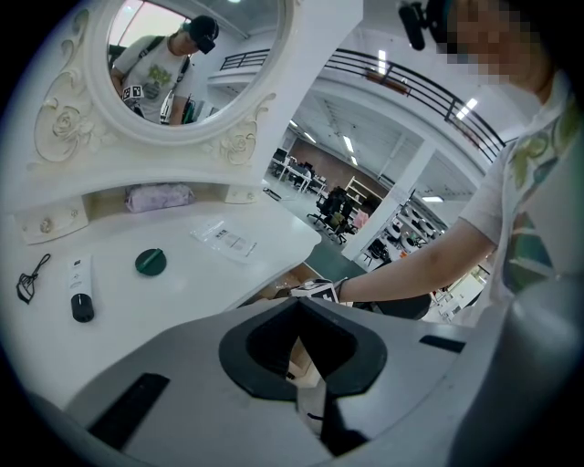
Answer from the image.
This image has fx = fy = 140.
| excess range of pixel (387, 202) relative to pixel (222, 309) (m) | 1.73 |
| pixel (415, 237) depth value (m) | 1.87 |
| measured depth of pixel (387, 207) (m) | 1.93 |
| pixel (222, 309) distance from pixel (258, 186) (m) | 0.42 |
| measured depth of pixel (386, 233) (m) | 2.08 |
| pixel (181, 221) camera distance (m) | 0.28 |
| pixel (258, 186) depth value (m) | 0.49 |
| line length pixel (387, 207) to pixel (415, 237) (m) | 0.74 |
